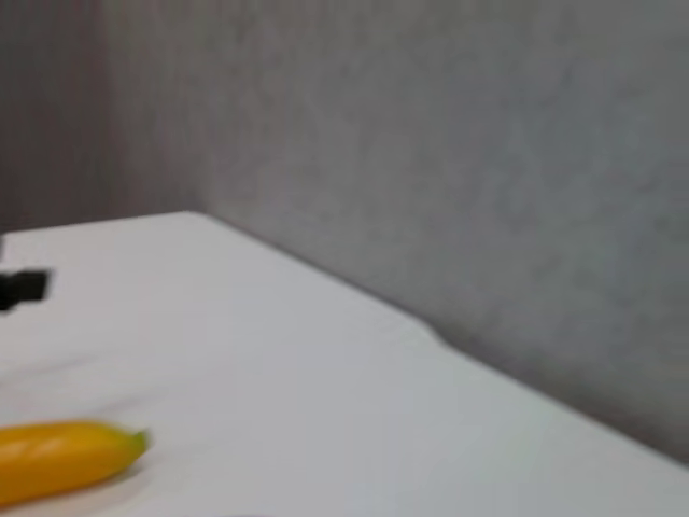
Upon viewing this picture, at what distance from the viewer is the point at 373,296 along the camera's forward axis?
728mm

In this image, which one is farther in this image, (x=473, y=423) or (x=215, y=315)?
(x=215, y=315)

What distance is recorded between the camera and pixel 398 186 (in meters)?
0.676

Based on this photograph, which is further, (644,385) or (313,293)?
(313,293)

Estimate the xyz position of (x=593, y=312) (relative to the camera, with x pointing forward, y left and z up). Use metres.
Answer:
(0.575, -0.212, -0.046)

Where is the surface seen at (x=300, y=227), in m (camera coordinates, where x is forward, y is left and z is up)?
(0.782, 0.061, 0.039)

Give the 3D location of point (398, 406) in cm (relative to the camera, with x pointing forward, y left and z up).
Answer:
(52.3, -3.8, -11.8)

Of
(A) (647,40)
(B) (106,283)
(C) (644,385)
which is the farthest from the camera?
(B) (106,283)

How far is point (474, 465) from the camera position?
1.539 ft

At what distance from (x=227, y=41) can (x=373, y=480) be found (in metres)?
0.582

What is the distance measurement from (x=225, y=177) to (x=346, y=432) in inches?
18.65

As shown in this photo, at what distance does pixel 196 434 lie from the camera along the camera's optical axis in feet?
1.460

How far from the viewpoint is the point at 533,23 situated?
55.7 cm

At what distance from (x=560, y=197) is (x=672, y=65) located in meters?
0.133

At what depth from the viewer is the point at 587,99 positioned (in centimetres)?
54.0

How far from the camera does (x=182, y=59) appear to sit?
34.18 inches

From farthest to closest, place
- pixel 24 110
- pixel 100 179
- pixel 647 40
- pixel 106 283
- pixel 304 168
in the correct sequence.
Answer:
pixel 24 110 → pixel 100 179 → pixel 304 168 → pixel 106 283 → pixel 647 40

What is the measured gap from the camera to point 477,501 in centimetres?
43.4

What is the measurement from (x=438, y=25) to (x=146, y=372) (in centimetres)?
40.4

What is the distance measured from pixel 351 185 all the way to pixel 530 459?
1.155 ft

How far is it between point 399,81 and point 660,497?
1.409 feet

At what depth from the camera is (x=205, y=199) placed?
0.892 m

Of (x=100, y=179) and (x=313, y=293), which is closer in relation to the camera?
(x=313, y=293)
